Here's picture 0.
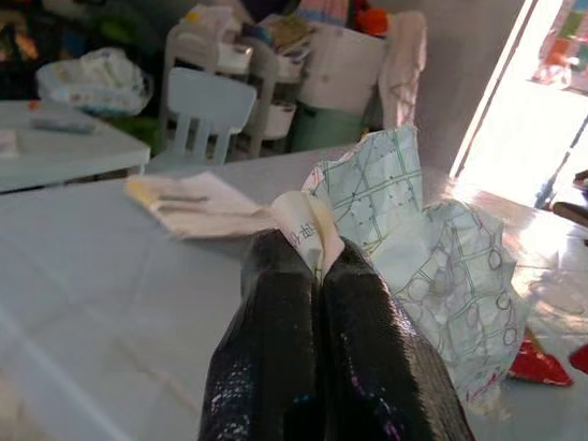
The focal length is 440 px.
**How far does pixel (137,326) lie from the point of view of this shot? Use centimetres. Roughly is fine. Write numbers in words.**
Twenty-four centimetres.

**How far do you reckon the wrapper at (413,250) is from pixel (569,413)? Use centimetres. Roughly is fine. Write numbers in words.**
Twenty-one centimetres.

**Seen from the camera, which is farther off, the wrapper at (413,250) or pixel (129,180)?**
Pixel (129,180).

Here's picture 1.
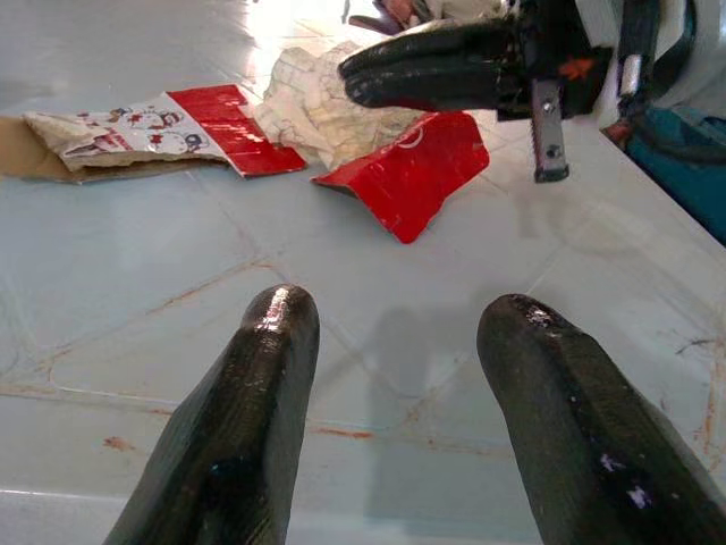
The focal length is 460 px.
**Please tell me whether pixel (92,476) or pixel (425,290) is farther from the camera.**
Pixel (425,290).

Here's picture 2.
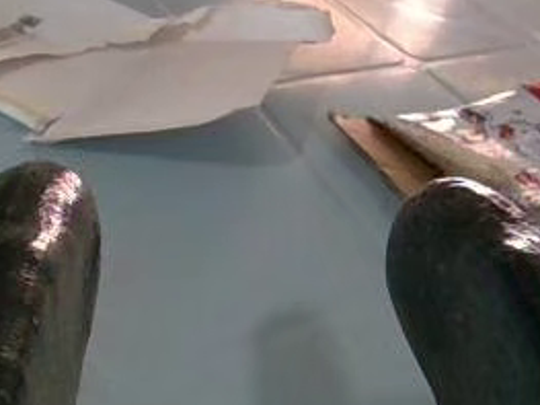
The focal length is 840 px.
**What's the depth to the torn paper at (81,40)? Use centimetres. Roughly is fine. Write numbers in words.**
Thirty-one centimetres.

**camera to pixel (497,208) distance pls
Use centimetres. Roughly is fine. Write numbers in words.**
Ten centimetres.

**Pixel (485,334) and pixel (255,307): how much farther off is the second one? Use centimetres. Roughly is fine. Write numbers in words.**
Fifteen centimetres.

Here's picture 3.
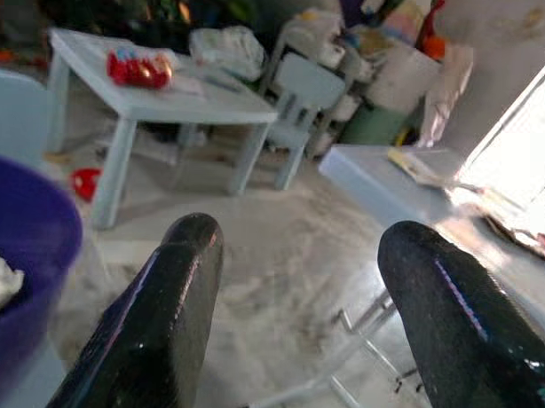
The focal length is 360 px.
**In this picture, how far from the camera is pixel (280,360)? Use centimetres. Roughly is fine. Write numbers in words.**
One hundred six centimetres.

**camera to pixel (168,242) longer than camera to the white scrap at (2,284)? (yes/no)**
No.

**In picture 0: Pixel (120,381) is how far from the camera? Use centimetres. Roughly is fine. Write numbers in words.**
Twenty centimetres.

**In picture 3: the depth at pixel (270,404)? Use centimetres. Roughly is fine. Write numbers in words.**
Ninety centimetres.

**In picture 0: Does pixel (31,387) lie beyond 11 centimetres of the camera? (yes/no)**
Yes.

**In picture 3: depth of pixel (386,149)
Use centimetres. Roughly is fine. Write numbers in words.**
Sixty-three centimetres.

